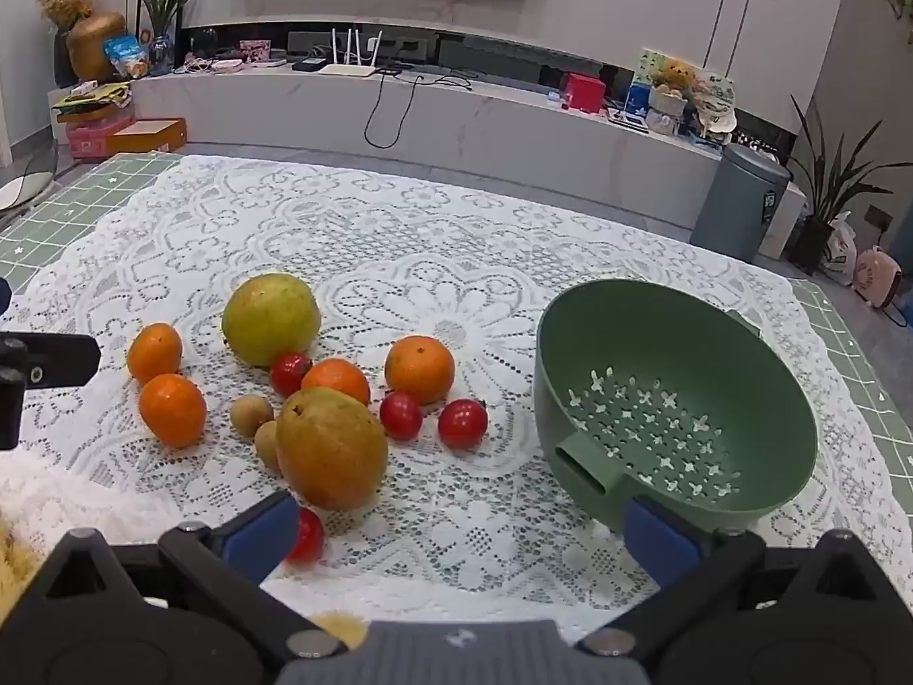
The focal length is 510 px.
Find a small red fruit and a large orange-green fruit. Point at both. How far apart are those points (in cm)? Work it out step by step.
Small red fruit: at (288, 370), depth ~ 32.0 cm
Large orange-green fruit: at (329, 442), depth ~ 24.0 cm
Difference in the image plane ~ 6.2 cm
Depth difference = 32.0 - 24.0 = 8.0 cm
Distance = sqrt(difference in the image plane**2 + depth difference**2) = sqrt(6.2**2 + 8.0**2) = 10.1 cm
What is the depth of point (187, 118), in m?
1.698
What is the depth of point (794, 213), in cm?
157.5
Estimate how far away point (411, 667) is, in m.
0.051
